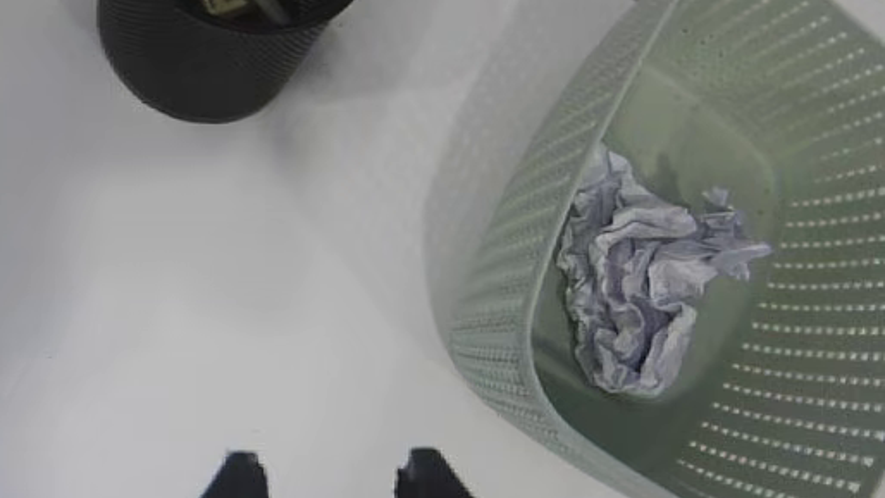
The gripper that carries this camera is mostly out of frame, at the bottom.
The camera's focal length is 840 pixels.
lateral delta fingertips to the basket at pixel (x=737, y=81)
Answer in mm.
right: 190
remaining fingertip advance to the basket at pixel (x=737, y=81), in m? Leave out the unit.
0.286
